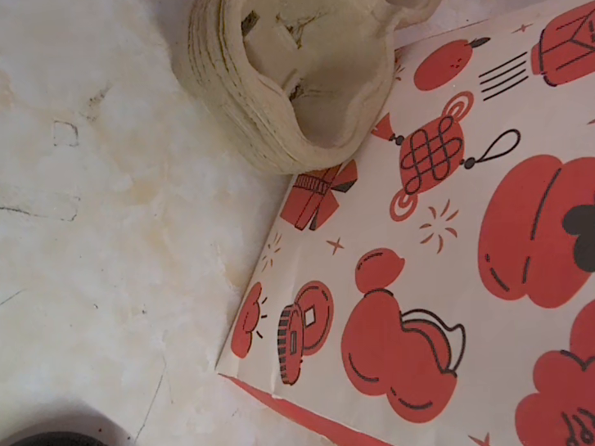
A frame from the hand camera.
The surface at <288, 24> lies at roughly 313 millimetres from the camera.
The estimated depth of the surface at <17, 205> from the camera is 256 millimetres.
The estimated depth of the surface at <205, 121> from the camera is 320 millimetres.
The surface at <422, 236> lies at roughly 245 millimetres from the camera.
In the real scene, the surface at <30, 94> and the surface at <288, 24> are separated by 145 millimetres, point to point.
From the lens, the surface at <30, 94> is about 257 millimetres away.
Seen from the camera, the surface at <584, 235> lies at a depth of 193 millimetres.
